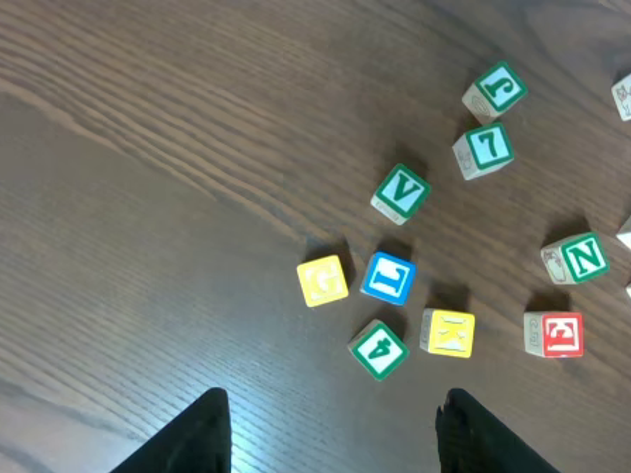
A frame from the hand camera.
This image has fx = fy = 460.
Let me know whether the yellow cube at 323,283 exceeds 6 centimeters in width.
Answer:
No
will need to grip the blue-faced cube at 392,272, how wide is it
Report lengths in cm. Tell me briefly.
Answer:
My estimate is 3.1 centimeters.
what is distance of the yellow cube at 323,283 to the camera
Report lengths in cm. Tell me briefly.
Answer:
31.8 centimeters or so.
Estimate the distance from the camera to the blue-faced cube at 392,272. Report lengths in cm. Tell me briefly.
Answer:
It's roughly 32.0 centimeters from the lens.
